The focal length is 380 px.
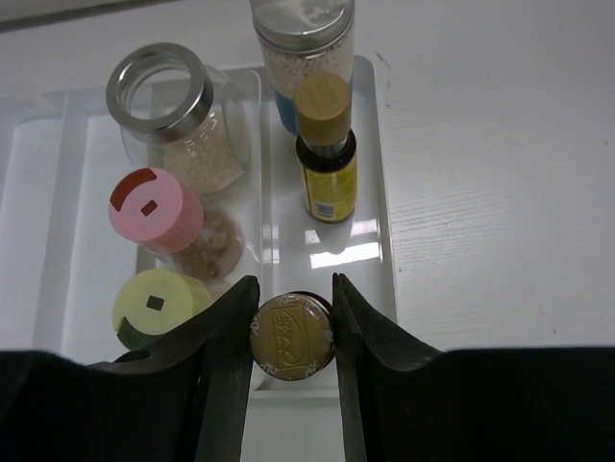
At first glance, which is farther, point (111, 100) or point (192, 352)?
point (111, 100)

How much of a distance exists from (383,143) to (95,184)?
265mm

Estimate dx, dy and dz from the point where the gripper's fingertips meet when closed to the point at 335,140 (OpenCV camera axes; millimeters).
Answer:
(19, -67, 47)

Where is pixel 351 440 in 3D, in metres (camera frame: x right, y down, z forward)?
(0.010, 0.052, 0.095)

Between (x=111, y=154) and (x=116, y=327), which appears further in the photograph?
(x=111, y=154)

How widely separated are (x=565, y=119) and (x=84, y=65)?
471mm

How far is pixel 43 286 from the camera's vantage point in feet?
1.053

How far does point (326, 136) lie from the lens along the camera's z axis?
0.190 metres

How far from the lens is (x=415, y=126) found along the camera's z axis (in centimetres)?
34.1

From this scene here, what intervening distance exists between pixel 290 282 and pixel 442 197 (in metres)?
0.146

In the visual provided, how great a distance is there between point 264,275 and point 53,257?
0.187m

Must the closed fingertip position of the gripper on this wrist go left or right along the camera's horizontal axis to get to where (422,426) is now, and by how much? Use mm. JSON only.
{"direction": "right", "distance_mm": 19}

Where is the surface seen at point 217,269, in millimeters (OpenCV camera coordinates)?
(-75, 30, 312)

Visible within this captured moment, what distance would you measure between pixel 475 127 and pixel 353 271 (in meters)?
0.170

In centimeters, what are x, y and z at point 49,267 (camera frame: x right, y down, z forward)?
(-22.3, 2.9, 32.3)

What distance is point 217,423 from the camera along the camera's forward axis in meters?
0.085

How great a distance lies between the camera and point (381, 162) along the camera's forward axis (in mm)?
322

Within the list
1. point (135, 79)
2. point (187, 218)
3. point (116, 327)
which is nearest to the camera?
point (116, 327)

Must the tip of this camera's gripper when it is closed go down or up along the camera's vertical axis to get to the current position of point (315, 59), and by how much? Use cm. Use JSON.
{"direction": "up", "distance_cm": 11.7}

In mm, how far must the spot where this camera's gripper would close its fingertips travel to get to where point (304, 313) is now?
31

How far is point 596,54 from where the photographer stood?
1.133 feet

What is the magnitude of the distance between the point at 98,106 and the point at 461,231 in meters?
0.350

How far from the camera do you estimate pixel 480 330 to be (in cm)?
29.0

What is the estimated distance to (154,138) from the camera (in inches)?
9.65

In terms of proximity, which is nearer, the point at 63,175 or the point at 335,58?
the point at 335,58

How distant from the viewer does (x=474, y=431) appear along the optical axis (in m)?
0.032

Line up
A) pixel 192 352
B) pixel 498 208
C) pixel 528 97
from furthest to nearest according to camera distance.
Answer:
1. pixel 528 97
2. pixel 498 208
3. pixel 192 352
